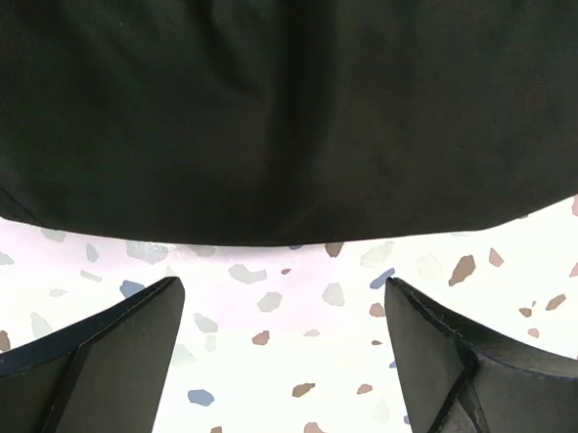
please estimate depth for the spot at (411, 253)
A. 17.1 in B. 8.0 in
B.
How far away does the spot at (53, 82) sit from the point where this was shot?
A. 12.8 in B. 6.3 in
B.
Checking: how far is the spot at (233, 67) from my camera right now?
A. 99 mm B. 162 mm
B.
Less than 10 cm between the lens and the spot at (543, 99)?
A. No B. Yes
A.
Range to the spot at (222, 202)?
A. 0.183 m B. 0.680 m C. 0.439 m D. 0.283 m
A.
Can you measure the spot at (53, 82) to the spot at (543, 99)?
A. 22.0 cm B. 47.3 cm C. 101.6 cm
A.
